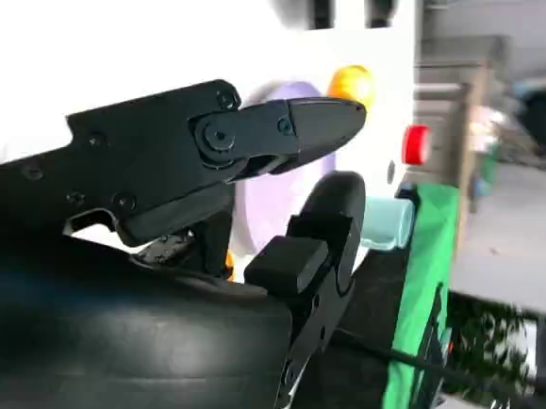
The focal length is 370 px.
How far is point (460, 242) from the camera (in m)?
2.326
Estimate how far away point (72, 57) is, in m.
0.197
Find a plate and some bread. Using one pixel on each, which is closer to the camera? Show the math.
Plate: at (268, 212), depth ~ 39.2 cm
Bread: at (351, 83), depth ~ 45.9 cm
Compare the depths: 39.2 < 45.9
Answer: plate
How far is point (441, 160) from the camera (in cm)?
195.5
